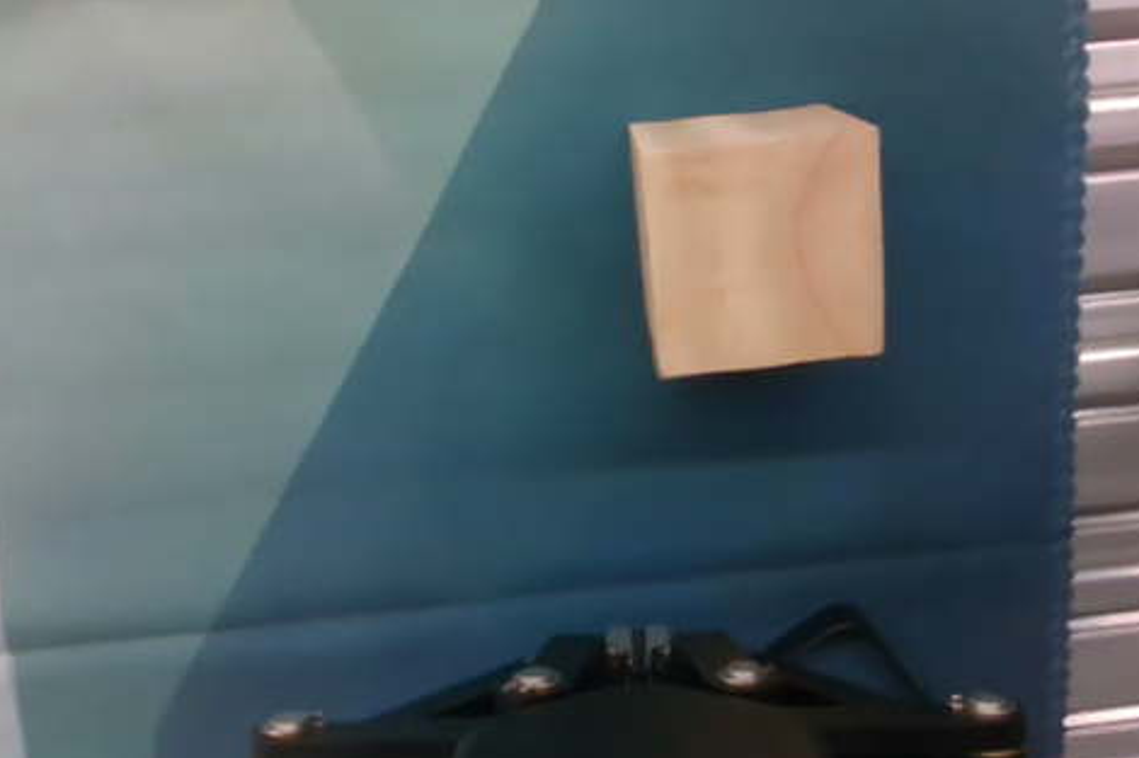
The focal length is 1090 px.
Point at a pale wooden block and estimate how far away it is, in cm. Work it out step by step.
Pixel: (757, 182)
Edges: (640, 251), (881, 227)
Span in pixels = √((881 − 640)² + (251 − 227)²) = 242 px
Physical span ≈ 6.0 cm
Distance from the camera = focal length × physical span / span in pixels = 1090 × 6.0 / 242 = 27.0 cm
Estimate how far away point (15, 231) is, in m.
0.315
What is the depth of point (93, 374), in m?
0.329
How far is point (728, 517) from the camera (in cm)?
35.9
